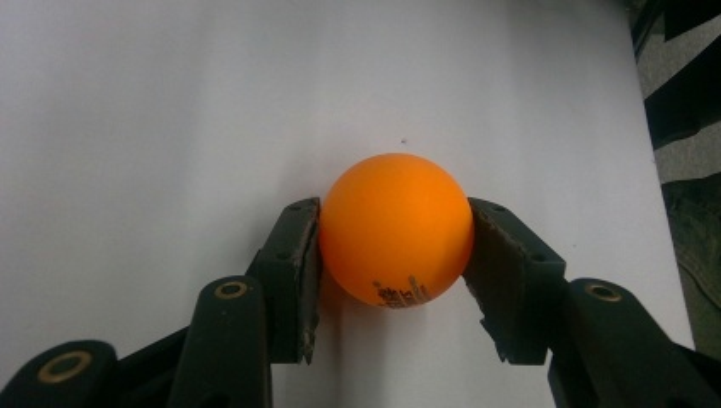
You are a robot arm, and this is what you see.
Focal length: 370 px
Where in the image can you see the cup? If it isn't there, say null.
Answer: null
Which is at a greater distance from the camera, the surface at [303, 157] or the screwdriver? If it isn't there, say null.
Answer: null
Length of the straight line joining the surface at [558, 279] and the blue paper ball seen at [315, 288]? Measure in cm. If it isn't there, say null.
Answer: null
